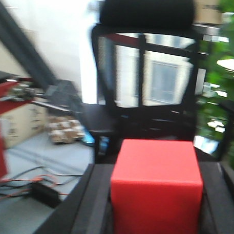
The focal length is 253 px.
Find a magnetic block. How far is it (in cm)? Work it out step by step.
Position in the image: (156, 188)
Opposite edges: (110, 190), (202, 190)
Size in the image = 202 - 110 = 92 px
Real size ~ 2.9 cm
Distance = focal length * real size / size in the image = 253 * 2.9 / 92 = 8.0 cm
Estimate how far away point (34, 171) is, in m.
1.649
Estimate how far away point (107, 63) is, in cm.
106.5
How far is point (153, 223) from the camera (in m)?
0.085
